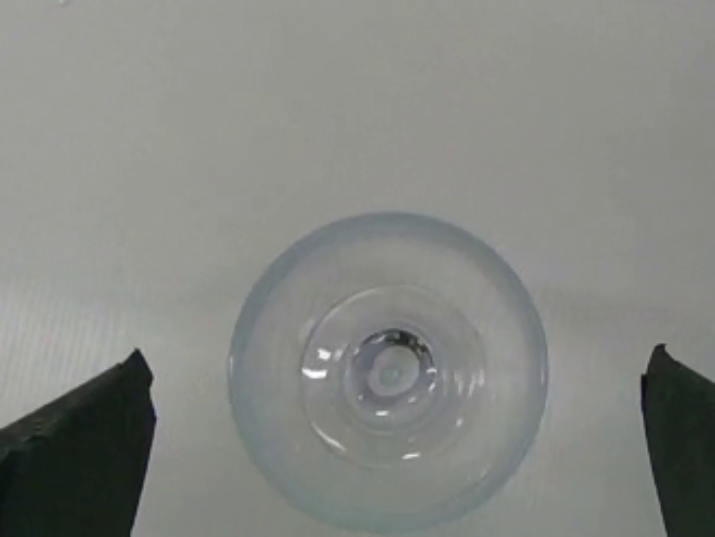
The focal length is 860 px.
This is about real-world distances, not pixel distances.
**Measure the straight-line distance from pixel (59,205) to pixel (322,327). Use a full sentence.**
The actual distance between pixel (59,205) and pixel (322,327) is close to 0.123 m.

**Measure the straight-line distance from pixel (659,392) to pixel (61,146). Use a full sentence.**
The actual distance between pixel (659,392) and pixel (61,146) is close to 0.306 m.

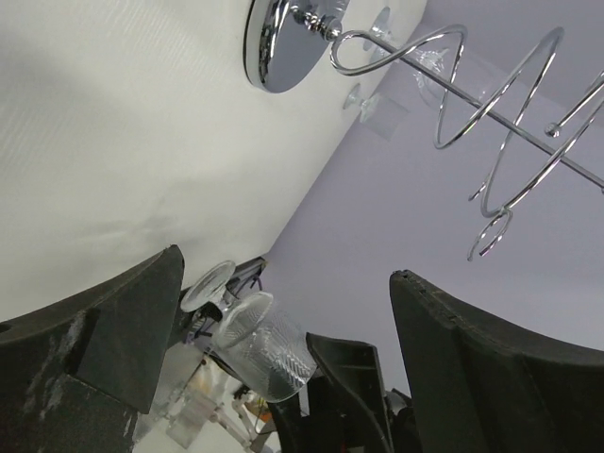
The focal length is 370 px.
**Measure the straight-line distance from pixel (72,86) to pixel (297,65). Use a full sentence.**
The actual distance between pixel (72,86) and pixel (297,65) is close to 0.217 m.

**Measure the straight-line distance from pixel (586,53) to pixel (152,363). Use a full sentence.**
The actual distance between pixel (586,53) and pixel (152,363) is close to 0.901 m.

